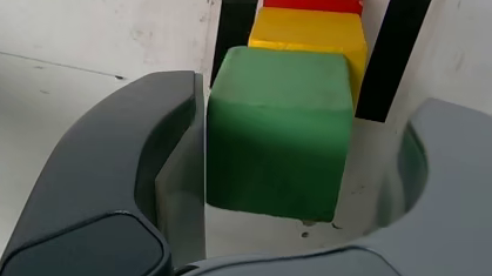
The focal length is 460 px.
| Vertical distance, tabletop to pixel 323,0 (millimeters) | 40 |
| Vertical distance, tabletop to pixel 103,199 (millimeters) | 175 |
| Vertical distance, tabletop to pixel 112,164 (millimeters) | 166 |
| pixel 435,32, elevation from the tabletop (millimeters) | 0 |
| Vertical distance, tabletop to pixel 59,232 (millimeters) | 182 |
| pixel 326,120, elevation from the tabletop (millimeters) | 132 |
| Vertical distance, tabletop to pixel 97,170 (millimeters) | 168 |
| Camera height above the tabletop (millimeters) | 232 |
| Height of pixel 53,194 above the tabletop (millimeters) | 174 |
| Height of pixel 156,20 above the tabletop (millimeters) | 0 |
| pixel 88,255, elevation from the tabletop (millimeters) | 186 |
